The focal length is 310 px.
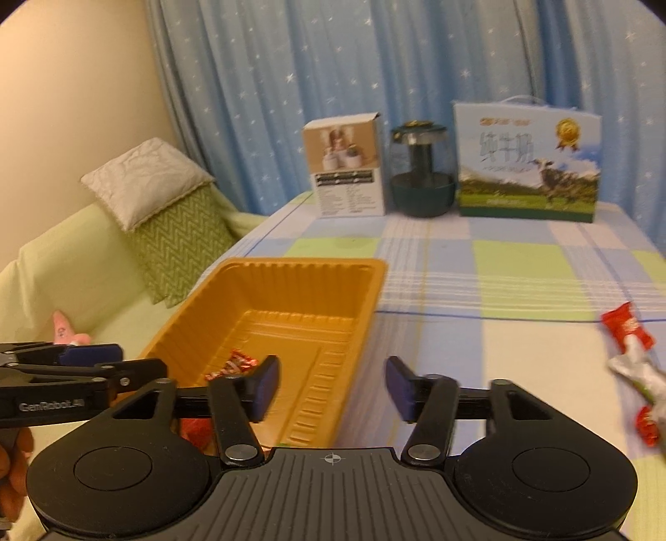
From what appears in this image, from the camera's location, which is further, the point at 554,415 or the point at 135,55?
the point at 135,55

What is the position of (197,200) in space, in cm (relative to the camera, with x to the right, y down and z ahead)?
(-53.7, -34.8, 112.7)

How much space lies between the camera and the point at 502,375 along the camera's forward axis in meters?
0.251

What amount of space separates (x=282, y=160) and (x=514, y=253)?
1.008 metres

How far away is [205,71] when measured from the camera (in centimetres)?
103.4

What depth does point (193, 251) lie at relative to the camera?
1106mm

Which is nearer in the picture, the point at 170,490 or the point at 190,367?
the point at 170,490

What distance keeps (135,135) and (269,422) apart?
5.005 feet

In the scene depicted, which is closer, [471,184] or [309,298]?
[309,298]

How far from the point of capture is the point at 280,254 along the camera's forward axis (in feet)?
1.680

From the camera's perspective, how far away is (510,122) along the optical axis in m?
0.392

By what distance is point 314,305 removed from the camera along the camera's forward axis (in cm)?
36.7

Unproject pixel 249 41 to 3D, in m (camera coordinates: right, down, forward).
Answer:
(-0.311, -0.930, 0.872)

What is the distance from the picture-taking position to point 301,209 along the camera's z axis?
2.213 ft

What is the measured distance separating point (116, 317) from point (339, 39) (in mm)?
1300

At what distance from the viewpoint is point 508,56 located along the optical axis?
431 mm

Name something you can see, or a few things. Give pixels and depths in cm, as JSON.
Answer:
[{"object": "pink toy", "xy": [67, 331], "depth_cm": 87.5}]

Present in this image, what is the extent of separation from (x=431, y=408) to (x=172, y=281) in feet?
3.876
